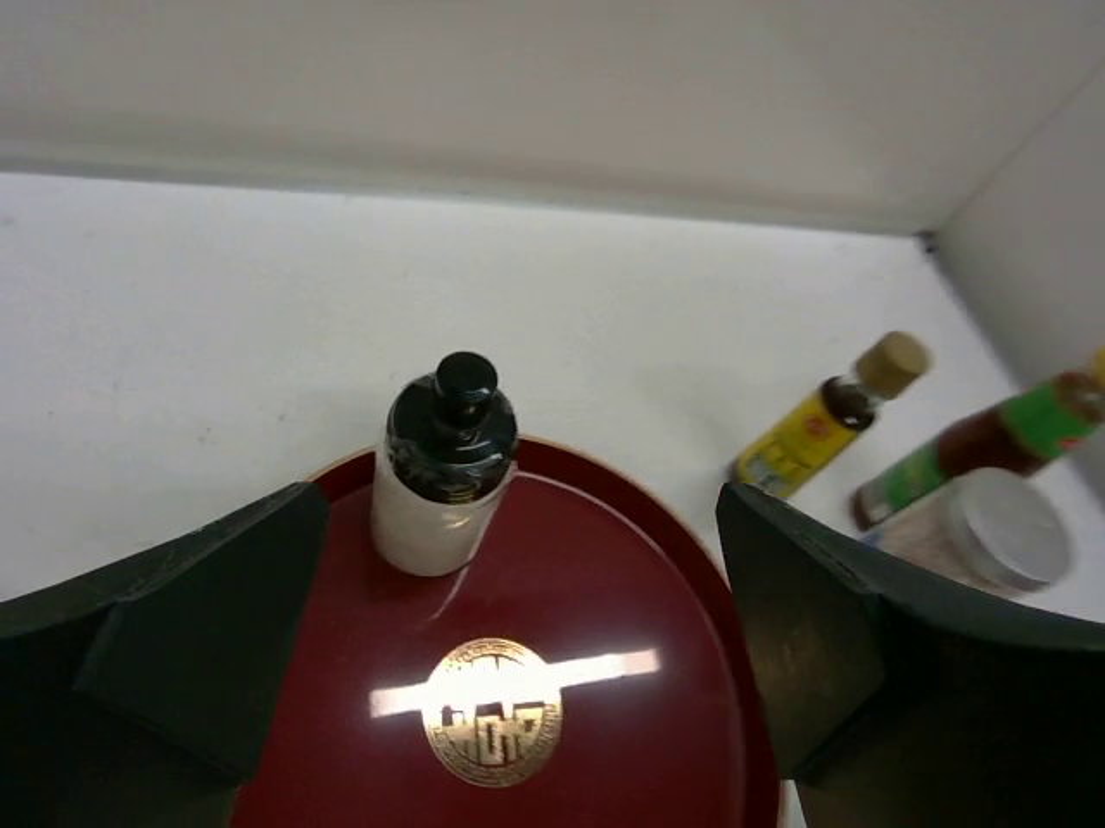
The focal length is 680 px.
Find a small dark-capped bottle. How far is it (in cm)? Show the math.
Position in the image: (451, 435)
Endpoints: (383, 446), (506, 481)
Size in the image = sqrt((506 - 383)^2 + (481 - 446)^2) = 128 px
True size: about 5.5 cm
Distance = focal length * true size / size in the image = 680 * 5.5 / 128 = 29.2 cm
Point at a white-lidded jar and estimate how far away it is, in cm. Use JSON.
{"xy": [988, 533], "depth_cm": 29.7}
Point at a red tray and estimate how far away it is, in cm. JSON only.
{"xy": [561, 682], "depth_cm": 35.6}
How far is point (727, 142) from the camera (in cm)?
58.9
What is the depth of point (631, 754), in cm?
34.6
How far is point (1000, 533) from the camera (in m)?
0.299
